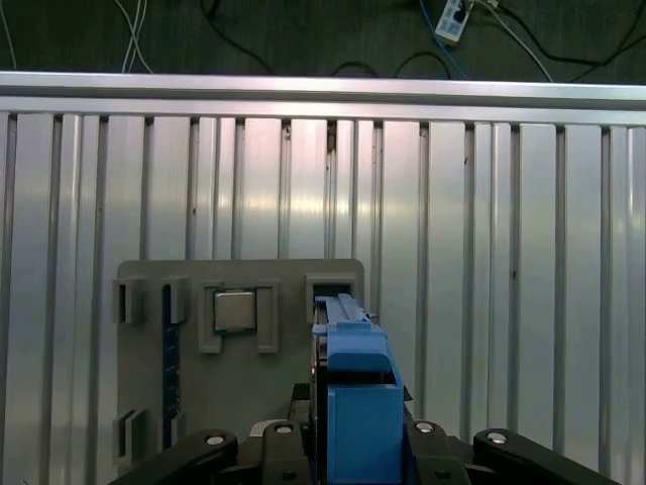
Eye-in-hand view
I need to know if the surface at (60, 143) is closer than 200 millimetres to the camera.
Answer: no
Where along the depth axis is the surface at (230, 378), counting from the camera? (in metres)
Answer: It's roughly 0.332 metres from the lens.
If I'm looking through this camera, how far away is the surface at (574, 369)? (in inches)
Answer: It's about 13.4 inches away.
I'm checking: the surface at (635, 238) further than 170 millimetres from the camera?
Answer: yes
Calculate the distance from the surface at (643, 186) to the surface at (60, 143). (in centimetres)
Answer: Close to 51.5 centimetres.
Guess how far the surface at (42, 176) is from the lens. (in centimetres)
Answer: Looks like 34.6 centimetres.
